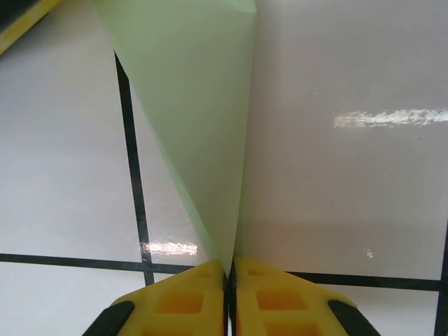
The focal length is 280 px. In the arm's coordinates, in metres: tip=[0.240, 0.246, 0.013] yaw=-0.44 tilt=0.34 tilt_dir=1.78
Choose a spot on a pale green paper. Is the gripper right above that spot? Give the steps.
Pale green paper: at (184, 50)
Where the gripper would land: (232, 265)
Offset right in the image ≈ -0.011 m
Offset up in the image ≈ 0.070 m
Image right, in the arm's axes = (cos(yaw), sin(yaw)) = (cos(-0.44), sin(-0.44)) = (0.905, -0.426)
Image up, in the arm's axes = (-sin(yaw), cos(yaw)) = (0.426, 0.905)
Move = offset right × image right + offset up × image up = -0.011 × (0.905, -0.426) + 0.070 × (0.426, 0.905) = (0.020, 0.068) m
Goal = tip + move = (0.240, 0.246) + (0.020, 0.068) = (0.260, 0.314) m
Length of the move = √(0.020² + 0.068²) = 0.071 m
Lined up (within 0.02 m)? 0.071 ≥ 0.02, so no
